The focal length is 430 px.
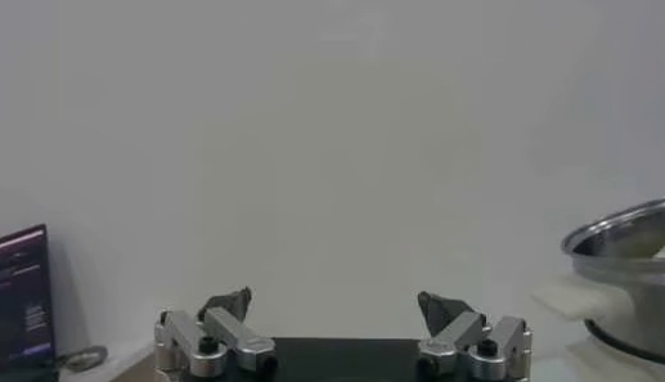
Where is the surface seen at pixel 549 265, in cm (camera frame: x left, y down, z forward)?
(-34.5, 11.8, 67.9)

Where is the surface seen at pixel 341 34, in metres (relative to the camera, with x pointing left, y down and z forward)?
(-0.015, -0.270, 0.736)

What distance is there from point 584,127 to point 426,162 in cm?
24.6

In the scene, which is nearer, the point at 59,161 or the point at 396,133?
the point at 396,133

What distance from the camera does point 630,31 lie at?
664 millimetres

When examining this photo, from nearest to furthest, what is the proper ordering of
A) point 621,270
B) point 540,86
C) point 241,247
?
point 621,270 → point 540,86 → point 241,247

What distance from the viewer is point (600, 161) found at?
668mm

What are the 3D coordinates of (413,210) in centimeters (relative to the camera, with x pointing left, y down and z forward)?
(-13.5, 3.2, 71.2)

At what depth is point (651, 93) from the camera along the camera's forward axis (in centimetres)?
65.6

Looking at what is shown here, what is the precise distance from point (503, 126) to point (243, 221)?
46.6 cm

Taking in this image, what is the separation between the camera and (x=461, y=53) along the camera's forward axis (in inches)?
27.76

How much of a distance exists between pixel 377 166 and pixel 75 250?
607 millimetres

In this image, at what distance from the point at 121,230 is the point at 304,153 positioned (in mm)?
384

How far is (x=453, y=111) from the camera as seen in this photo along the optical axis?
0.705 metres

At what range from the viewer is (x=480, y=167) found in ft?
2.285

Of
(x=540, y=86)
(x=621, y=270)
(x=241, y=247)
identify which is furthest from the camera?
(x=241, y=247)

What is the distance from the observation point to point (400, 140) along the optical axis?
717mm

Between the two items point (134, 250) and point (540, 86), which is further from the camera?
point (134, 250)

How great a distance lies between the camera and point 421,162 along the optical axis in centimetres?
71.1

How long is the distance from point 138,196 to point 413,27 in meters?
0.581

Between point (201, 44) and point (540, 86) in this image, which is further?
point (201, 44)

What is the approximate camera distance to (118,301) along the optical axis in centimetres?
79.2

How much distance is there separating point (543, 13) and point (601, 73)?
130 millimetres
